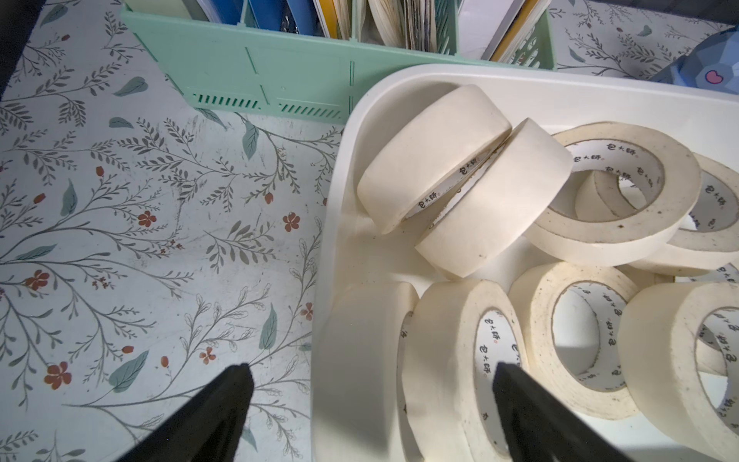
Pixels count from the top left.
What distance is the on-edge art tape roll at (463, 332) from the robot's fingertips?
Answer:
73 mm
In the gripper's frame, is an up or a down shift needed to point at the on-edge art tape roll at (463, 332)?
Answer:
down
